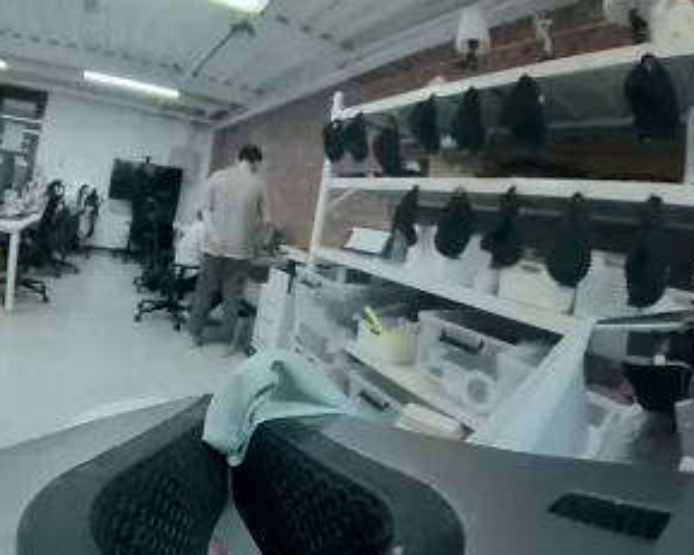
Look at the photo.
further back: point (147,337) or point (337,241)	point (337,241)
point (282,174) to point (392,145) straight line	2.33 m
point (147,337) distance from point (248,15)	2.86 m
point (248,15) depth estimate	2.51 m
